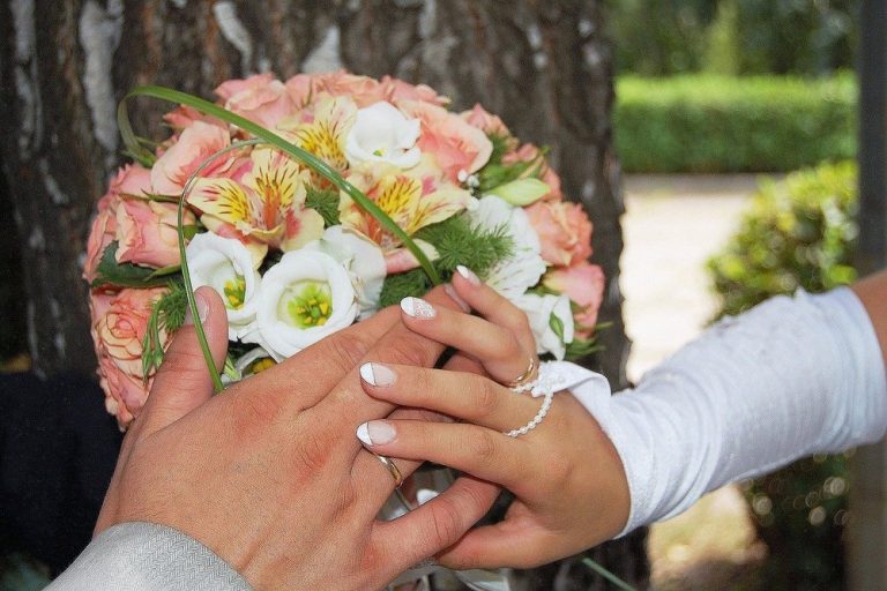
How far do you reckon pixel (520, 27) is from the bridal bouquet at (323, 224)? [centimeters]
Approx. 23.5cm.
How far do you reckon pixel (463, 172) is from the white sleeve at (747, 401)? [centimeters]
Approx. 21.1cm.
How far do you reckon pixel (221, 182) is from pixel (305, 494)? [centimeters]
Approx. 14.7cm.
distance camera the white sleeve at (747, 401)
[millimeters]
Approx. 809mm.
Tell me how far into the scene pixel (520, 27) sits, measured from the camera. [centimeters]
Approx. 87.7cm.
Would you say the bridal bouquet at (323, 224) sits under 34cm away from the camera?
Nope.
